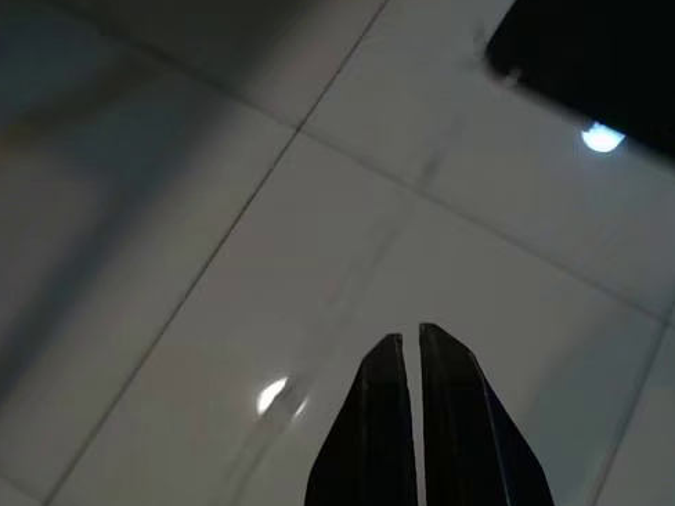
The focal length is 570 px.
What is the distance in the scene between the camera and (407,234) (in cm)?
76.9

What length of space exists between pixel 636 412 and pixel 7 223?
0.90 meters

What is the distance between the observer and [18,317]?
793mm

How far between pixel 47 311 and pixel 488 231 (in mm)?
617

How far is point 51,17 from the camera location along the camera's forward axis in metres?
0.91

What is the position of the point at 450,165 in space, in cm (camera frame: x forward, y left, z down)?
(80.6, -16.1, -12.5)

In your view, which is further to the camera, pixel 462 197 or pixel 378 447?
pixel 462 197

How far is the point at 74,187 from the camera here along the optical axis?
2.752 feet

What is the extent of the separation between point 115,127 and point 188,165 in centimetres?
12.9

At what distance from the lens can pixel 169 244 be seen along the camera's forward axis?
79.6 centimetres

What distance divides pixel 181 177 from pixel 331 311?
0.30 m

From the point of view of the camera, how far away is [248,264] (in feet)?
2.52

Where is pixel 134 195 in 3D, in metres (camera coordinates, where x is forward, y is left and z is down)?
(0.826, 0.289, -0.081)

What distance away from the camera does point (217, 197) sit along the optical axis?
0.81m

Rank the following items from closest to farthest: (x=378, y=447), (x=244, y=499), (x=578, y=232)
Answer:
(x=378, y=447), (x=244, y=499), (x=578, y=232)

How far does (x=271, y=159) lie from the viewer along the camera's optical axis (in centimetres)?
81.9

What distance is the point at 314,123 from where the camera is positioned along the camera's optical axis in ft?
2.73

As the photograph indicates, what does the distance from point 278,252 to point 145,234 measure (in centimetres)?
19.4

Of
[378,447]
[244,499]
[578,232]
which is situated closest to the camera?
[378,447]

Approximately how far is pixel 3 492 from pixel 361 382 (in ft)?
2.49

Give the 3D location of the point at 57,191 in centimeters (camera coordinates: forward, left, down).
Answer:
(83.9, 40.4, -8.8)

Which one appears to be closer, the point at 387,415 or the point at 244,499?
the point at 387,415

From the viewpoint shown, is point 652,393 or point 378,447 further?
point 652,393
